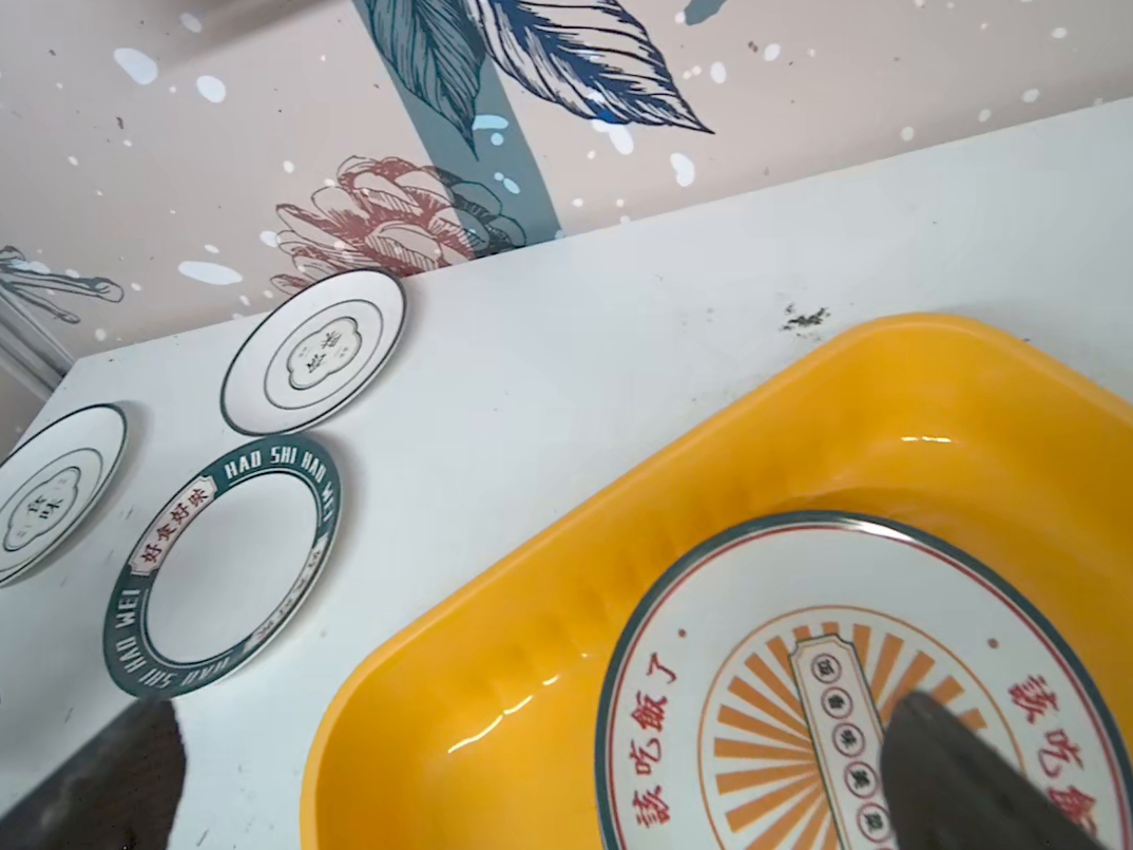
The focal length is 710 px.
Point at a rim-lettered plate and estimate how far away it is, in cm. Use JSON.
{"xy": [814, 615], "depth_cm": 30.3}
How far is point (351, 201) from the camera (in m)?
0.641
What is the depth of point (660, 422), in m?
0.439
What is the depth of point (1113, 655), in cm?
27.3
